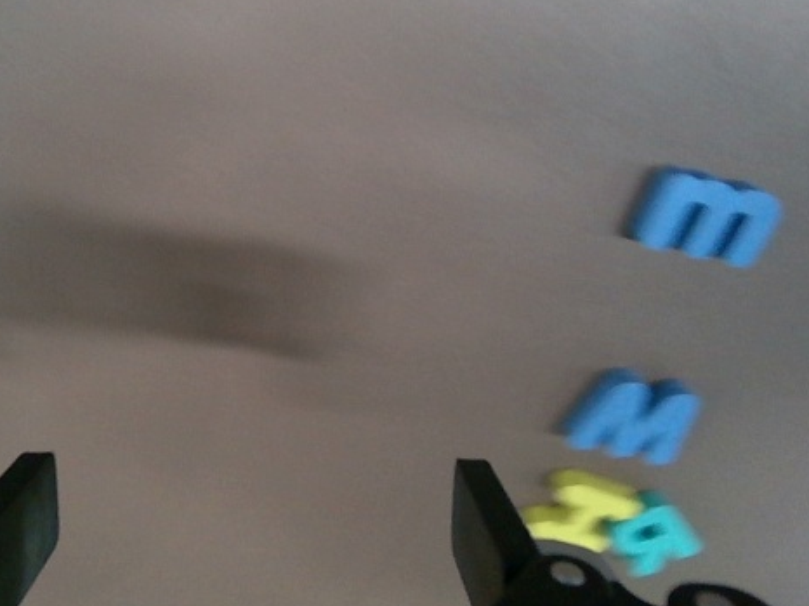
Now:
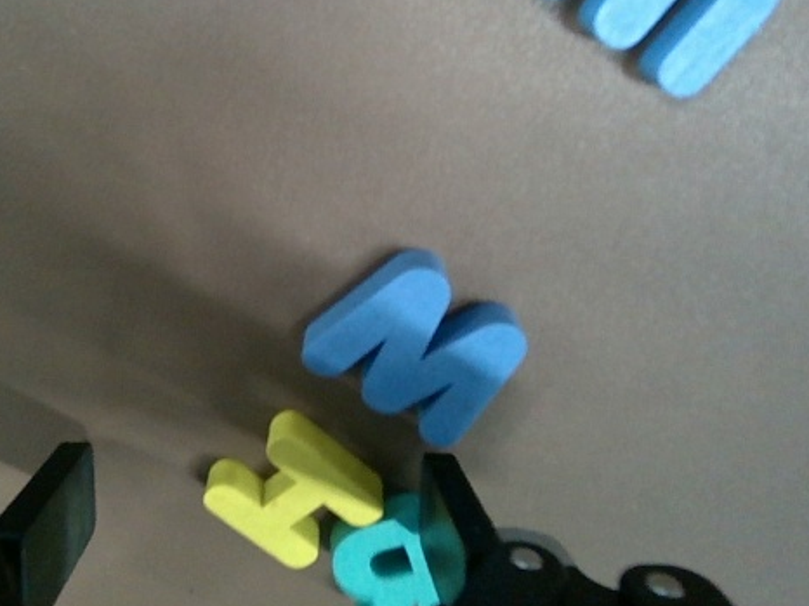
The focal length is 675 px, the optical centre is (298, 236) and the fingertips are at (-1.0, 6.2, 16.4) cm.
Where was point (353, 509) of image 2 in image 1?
[619, 511]
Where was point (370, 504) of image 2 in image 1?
[630, 504]
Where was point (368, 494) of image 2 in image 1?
[627, 499]
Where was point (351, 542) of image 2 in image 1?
[625, 528]
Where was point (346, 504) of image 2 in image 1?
[614, 510]
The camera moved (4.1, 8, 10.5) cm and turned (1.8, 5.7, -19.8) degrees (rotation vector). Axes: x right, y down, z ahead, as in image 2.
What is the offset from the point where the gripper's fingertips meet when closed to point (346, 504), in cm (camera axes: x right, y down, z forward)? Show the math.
In image 1: (614, 510)
Lens distortion: small
With the camera's turn undone = (614, 510) rotated by (-1.8, -5.7, 19.8) degrees = (430, 604)
Parallax in y = 604 - 504 = 100 px
Pixels from centre = 604 - 236 = 368 px
Depth = (focal length * move down - pixels from centre * move ahead) / parallax = (675 * 8 - 368 * 10.5) / 100 = (5400 - 3864) / 100 = 1536 / 100 = 15.4 cm
Right of the camera = (x - centre x) * depth / focal length = (346 - 298) * 15.4 / 675 = 1.1 cm
Down from the camera = (y - centre y) * depth / focal length = (504 - 236) * 15.4 / 675 = 6.1 cm
Offset = (right, down, depth) - fingertips = (1.1, 6.1, 15.4) - (-1.0, 6.2, 16.4) = (2.1, -0.1, -1.0) cm
Would the fingertips close on that exact spot? maybe
